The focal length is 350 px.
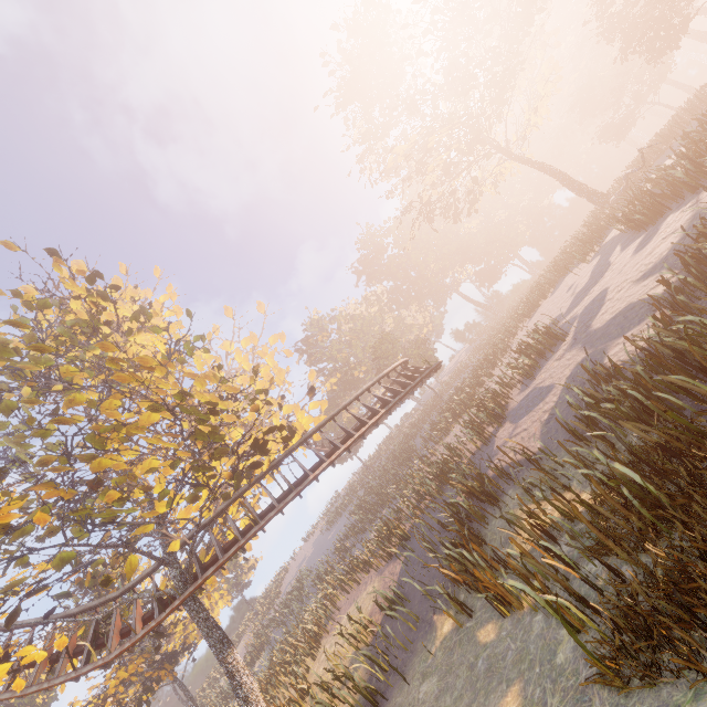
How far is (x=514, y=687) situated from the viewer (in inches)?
215

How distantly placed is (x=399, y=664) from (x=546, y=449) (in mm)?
7382

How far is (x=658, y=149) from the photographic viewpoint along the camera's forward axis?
76.9ft

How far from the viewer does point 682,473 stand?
4.66 m

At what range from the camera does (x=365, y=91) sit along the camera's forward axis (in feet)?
99.7

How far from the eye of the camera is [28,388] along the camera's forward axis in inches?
526

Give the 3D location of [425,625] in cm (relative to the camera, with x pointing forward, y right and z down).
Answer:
(1002, 205, 772)

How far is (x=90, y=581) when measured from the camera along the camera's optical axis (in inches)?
695

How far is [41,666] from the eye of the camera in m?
12.9

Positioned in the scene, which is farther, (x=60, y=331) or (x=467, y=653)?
(x=60, y=331)

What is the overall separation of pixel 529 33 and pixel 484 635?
111 feet

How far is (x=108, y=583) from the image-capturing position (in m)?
9.82

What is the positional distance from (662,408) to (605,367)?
5421 mm

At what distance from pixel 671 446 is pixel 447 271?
65.4 m

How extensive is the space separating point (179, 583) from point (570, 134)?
74041 mm

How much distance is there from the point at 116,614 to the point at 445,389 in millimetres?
46146

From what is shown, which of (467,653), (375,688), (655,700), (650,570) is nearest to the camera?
(655,700)

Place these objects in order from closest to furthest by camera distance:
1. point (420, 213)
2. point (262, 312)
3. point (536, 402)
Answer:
point (536, 402), point (262, 312), point (420, 213)

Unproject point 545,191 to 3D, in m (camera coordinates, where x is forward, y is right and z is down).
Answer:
(76.12, 41.27, -34.85)

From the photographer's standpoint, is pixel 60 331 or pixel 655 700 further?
pixel 60 331

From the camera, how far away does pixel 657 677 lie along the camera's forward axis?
3.37 m

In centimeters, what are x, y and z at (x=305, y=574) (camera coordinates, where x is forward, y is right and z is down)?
(3925, -534, 2459)

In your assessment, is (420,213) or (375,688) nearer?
(375,688)
